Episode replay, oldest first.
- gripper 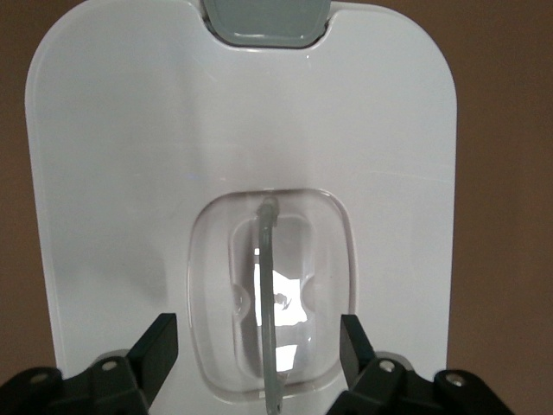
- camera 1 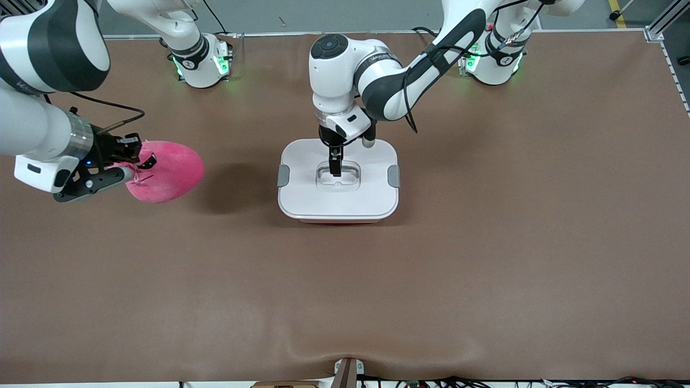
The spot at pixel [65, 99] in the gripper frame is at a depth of 0.156 meters.
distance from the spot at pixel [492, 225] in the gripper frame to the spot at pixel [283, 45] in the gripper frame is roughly 0.352 meters
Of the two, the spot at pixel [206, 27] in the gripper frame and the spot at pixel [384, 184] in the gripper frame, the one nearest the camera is the spot at pixel [206, 27] in the gripper frame.
